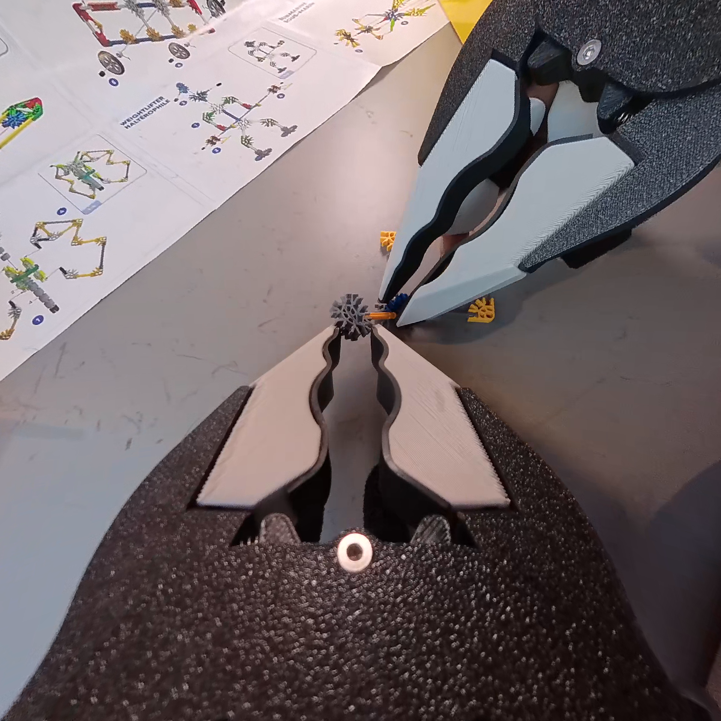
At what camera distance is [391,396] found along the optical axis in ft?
0.34

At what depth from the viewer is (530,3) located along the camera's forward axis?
10.1 centimetres

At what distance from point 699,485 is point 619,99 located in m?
0.17

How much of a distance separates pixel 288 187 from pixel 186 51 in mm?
197

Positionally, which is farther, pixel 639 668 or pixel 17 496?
pixel 17 496

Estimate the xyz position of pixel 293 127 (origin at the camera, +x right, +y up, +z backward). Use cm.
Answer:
(-5.3, 18.5, -24.0)

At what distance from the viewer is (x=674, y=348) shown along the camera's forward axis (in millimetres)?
163

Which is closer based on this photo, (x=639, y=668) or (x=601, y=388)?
(x=639, y=668)

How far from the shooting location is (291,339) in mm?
176

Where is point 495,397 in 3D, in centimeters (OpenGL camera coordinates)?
(7.1, -1.9, -15.9)

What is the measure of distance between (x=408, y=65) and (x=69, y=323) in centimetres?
32.8

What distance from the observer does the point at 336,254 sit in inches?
7.72

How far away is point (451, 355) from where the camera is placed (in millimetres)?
169

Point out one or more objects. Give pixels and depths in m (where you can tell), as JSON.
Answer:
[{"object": "scratched grey table", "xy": [234, 292], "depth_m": 0.189}, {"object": "blue connector", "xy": [398, 301], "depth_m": 0.167}, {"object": "grey snowflake-shaped connector", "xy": [350, 315], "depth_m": 0.143}, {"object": "short orange rod", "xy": [377, 314]}, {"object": "white illustrated instruction sheet", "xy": [156, 136], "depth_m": 0.242}]

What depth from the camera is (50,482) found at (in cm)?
15.3

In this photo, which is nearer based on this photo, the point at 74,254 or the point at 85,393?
the point at 85,393

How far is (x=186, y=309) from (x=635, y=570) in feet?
0.86

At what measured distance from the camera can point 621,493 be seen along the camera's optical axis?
140 mm
